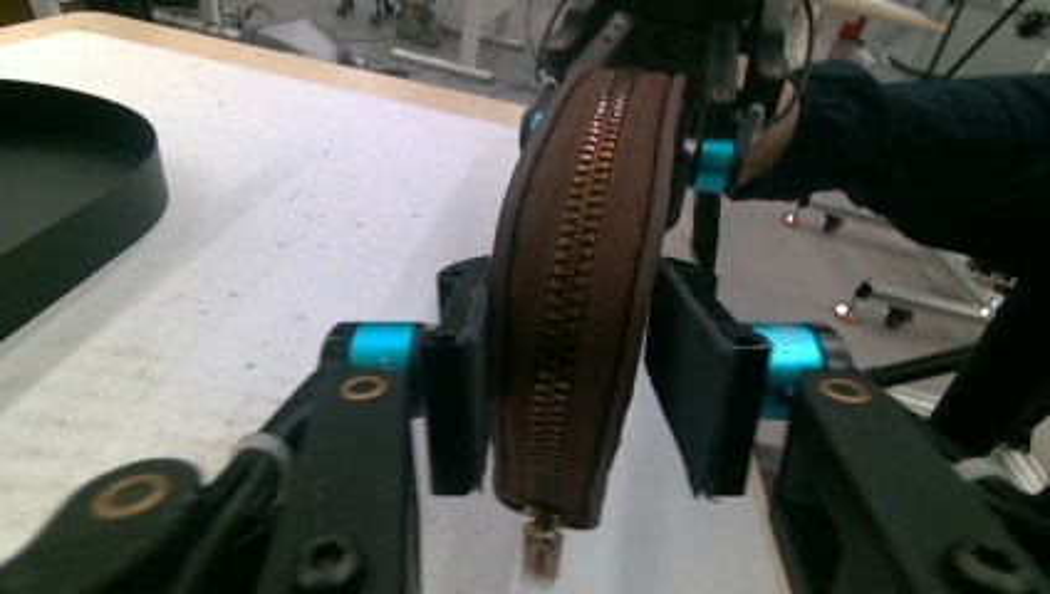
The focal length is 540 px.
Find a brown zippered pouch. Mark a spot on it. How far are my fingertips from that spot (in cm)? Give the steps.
Where the fingertips would meet: at (571, 332), depth ~ 11.4 cm
Brown zippered pouch: at (588, 191), depth ~ 9.4 cm
Forward = object depth - fingertip depth = 9.4 - 11.4 = -2.0 cm
Right of the fingertips ~ 0.1 cm
Down from the fingertips ~ -2.6 cm
Total distance = sqrt(forward**2 + right**2 + down**2) = sqrt((-2.0)**2 + 0.1**2 + (-2.6)**2) = 3.3 cm
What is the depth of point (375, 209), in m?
0.31
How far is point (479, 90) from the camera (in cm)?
239.5
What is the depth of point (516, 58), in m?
2.95
